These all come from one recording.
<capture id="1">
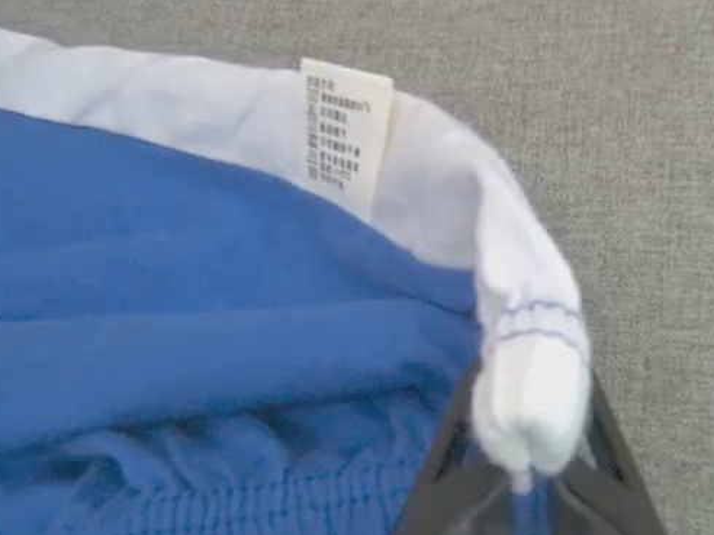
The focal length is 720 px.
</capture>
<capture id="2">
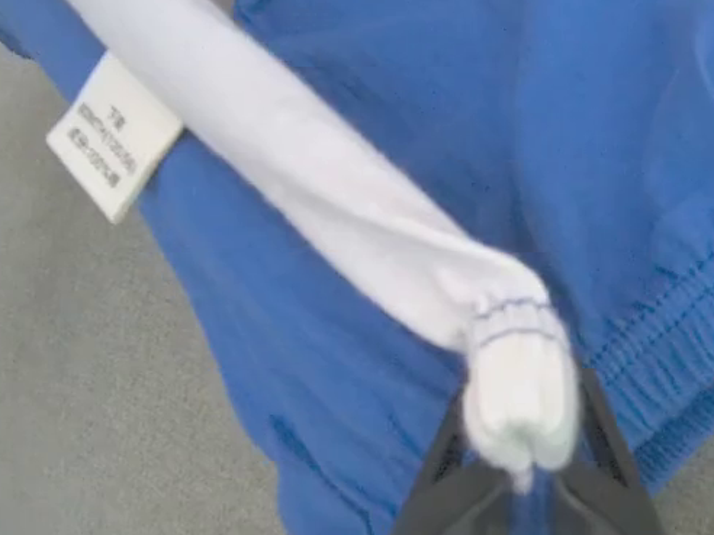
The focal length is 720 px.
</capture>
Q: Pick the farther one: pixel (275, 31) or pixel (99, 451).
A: pixel (99, 451)
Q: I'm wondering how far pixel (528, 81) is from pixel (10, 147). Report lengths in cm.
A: around 33.5 cm
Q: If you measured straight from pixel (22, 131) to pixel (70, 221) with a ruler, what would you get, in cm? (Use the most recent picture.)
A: around 9.2 cm
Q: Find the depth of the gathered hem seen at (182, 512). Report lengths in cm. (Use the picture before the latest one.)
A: around 12.6 cm
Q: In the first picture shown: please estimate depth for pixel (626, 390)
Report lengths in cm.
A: around 12.6 cm
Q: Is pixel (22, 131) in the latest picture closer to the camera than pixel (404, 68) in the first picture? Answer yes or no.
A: no
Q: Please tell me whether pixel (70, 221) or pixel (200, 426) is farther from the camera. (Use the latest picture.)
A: pixel (70, 221)
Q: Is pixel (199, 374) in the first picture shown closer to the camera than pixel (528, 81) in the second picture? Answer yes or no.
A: yes
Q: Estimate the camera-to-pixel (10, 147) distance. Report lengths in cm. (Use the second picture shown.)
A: around 41.6 cm
